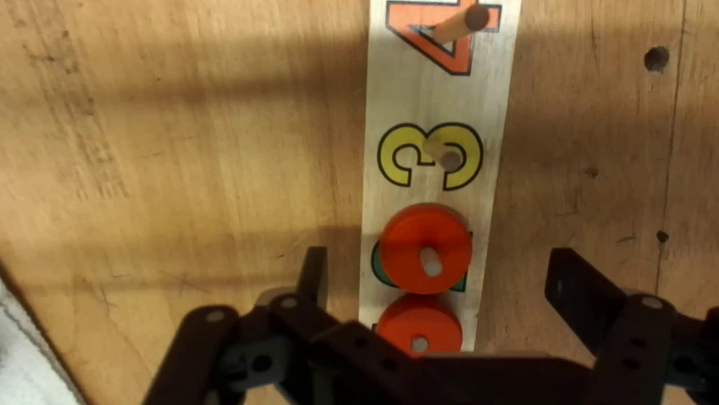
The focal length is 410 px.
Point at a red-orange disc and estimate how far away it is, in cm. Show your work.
Location: (419, 240)
Edge pixels: (375, 248), (472, 248)
Size in pixels = 472 - 375 = 97 px
Real size ≈ 4.0 cm
Distance from the camera = focal length × real size / size in pixels = 410 × 4.0 / 97 = 16.9 cm
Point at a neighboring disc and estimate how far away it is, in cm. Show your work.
Location: (418, 319)
Edge pixels: (376, 325), (460, 325)
Size in pixels = 460 - 376 = 84 px
Real size ≈ 3.6 cm
Distance from the camera = focal length × real size / size in pixels = 410 × 3.6 / 84 = 17.6 cm
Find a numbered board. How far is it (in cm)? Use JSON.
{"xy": [432, 101], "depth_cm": 16.6}
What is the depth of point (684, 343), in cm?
11.0
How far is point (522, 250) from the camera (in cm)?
18.6
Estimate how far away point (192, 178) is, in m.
0.175
